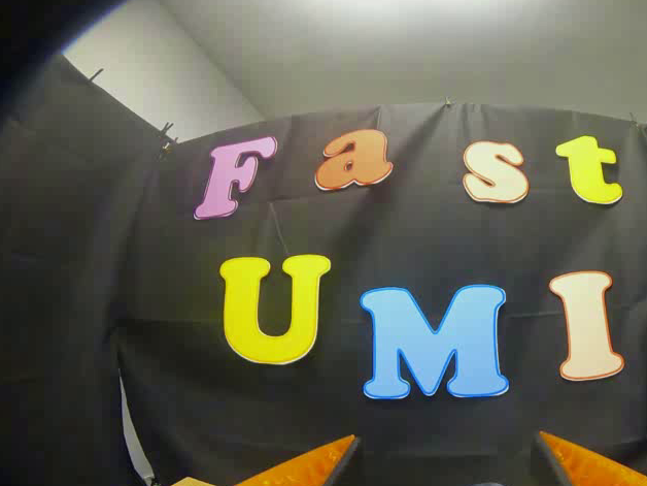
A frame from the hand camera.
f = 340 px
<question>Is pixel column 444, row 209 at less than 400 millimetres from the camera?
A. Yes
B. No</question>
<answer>B</answer>
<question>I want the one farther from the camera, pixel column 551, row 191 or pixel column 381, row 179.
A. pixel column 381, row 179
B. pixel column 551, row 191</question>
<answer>A</answer>
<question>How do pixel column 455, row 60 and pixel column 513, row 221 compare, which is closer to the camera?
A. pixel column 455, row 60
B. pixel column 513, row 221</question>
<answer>B</answer>
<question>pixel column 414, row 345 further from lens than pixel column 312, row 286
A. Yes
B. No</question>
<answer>B</answer>
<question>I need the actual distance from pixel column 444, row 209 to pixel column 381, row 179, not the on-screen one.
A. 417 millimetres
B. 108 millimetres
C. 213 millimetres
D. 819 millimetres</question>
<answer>C</answer>
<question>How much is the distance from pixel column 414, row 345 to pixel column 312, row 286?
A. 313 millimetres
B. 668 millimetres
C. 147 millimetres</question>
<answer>A</answer>
